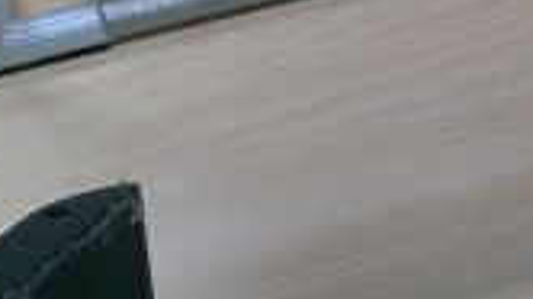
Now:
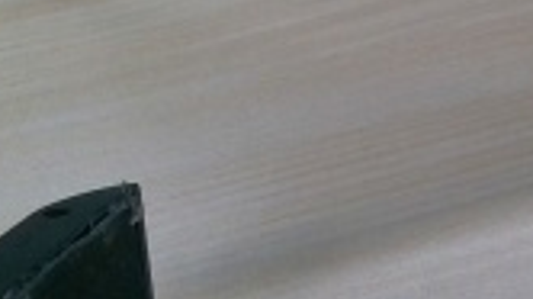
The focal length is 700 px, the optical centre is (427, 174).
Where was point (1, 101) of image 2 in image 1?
out of view
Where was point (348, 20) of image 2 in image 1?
[293, 120]
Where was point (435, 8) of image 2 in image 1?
[380, 104]
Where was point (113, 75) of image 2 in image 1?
[62, 183]
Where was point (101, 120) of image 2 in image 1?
hidden
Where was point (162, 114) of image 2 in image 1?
hidden
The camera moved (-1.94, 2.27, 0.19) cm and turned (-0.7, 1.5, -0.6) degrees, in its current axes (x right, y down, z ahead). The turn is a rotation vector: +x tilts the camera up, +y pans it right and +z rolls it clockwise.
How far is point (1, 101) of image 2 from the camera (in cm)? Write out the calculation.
Same point in image 1: out of view, so can't triangulate
Estimated depth ≈ 16.2 cm
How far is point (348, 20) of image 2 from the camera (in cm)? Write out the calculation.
Same point in image 1: (293, 120)
Lens distortion: small
Corrected for the turn = (293, 120) rotated by (0.7, -1.5, 0.6) degrees = (274, 110)
Disparity in y = 110 − 20 = 90 px
Pixels from centre = 110 − 174 = -64 px
Depth = (focal length × move down − pixels from centre × move ahead) / disparity = (700 × 2.27 − (-64) × 0.19) / 90 = (1589 − (-12.16)) / 90 = 1601.16 / 90 = 17.8 cm
